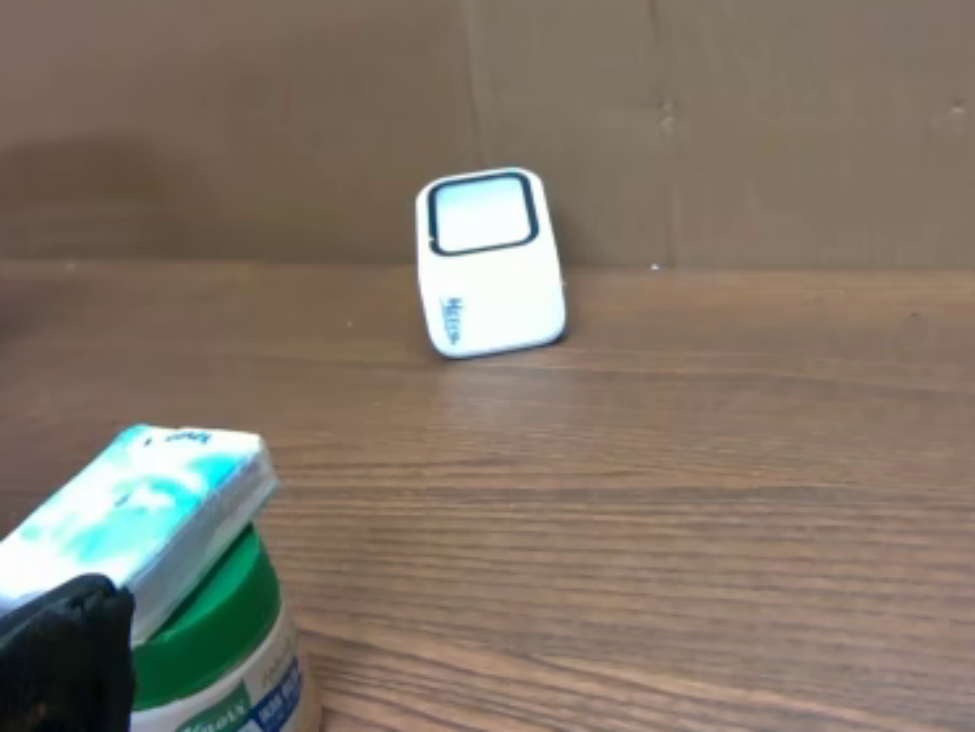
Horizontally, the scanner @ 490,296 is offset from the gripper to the left.
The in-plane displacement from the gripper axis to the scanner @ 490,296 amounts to 6.3 centimeters to the left and 14.2 centimeters down.
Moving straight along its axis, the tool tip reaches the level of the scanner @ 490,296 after 42.0 centimeters.
